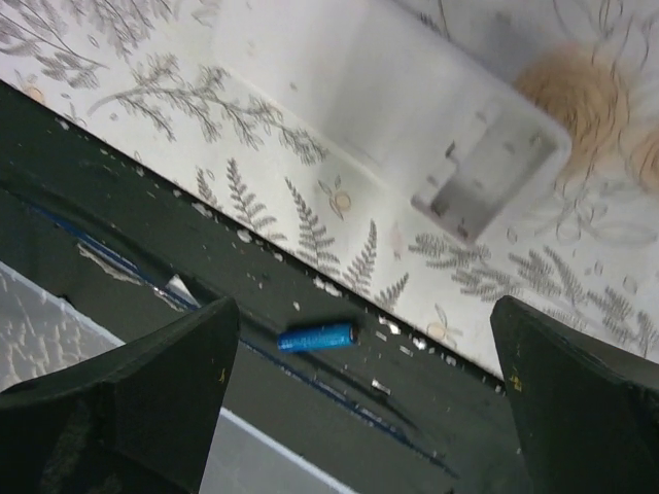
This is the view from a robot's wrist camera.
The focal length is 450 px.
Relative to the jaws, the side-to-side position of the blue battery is 2.0 cm to the left.
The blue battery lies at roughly 21.7 cm from the camera.
